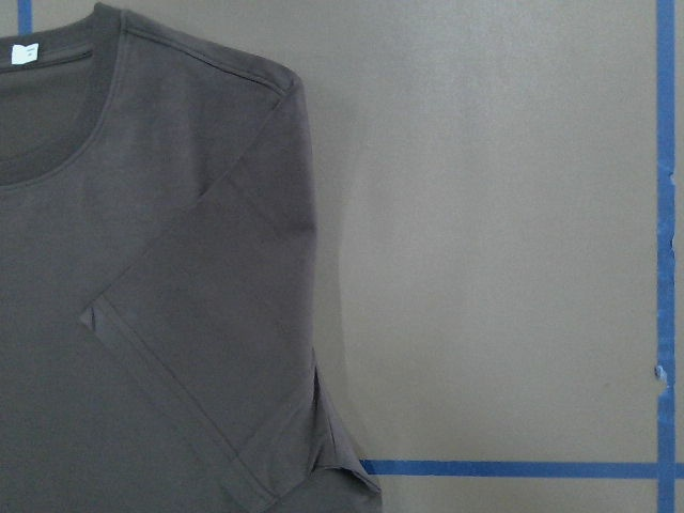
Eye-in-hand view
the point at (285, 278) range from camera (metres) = 0.31
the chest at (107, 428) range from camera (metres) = 0.33
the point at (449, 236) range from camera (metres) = 0.31
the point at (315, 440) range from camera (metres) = 0.31
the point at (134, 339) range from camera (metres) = 0.32
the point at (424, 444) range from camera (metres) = 0.31
